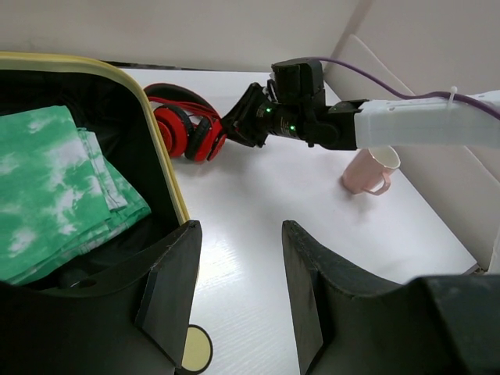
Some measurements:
Q1. The folded green-and-white cloth seen at [55, 187] or the cream-and-black caster wheel seen at [194, 352]: which one is nearer the fingertips?
A1. the cream-and-black caster wheel

